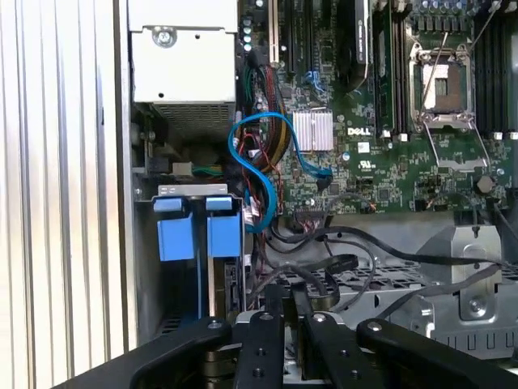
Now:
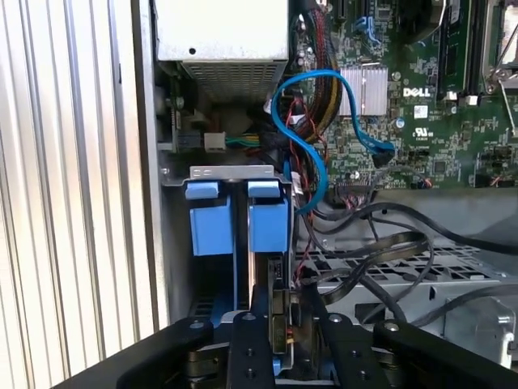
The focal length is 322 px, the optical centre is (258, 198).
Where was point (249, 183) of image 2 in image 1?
[207, 199]
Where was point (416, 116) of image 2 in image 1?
[360, 151]
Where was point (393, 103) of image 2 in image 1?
[340, 140]
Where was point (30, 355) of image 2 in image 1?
out of view
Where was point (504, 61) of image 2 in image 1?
[427, 107]
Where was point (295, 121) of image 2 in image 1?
[253, 155]
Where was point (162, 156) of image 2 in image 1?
[135, 178]
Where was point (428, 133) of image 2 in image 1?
[371, 165]
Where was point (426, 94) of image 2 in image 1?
[367, 133]
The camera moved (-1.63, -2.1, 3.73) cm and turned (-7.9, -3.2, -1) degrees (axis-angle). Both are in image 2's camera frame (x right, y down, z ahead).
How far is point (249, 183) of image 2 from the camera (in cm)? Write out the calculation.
Same point in image 1: (207, 199)
Lens distortion: small
With the camera's turn undone = (207, 199) rotated by (7.9, 3.2, 1) degrees = (225, 154)
Disparity in y = 154 - 183 = -29 px
Pixels from centre = 154 - 198 = -44 px
Depth = (focal length * move down - pixels from centre * move ahead) / disparity = (322 * (-2.1) - (-44) * 3.73) / (-29) = (-676.2 - (-164.12)) / (-29) = -512.08 / (-29) = 17.7 cm
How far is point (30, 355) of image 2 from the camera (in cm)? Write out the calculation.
Same point in image 1: out of view, so can't triangulate
Estimated depth ~ 34.4 cm
